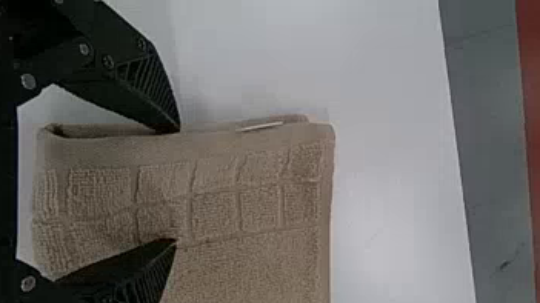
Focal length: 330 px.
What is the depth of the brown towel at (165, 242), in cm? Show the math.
Actual span ≈ 17.0 cm
Endpoints: (34, 243), (328, 241)
Apparent span = √((328 − 34)² + (243 − 241)²) = 294 px
Distance from the camera = focal length × actual span / apparent span = 330 × 17.0 / 294 = 19.1 cm
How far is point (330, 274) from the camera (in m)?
0.265
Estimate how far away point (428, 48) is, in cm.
27.6
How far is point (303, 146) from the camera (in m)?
0.216
